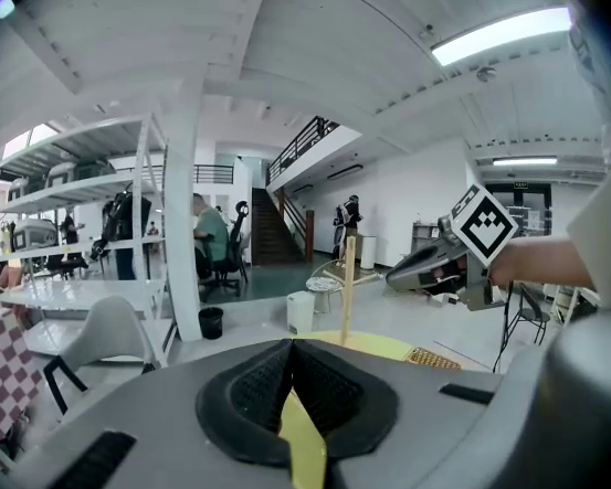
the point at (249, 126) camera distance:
5.88m
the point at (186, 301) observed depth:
1.26m
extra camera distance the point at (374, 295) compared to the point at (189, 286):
1.42m
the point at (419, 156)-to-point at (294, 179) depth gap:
1.92m
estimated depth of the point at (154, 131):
0.86m
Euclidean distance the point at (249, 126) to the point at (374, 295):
7.40m
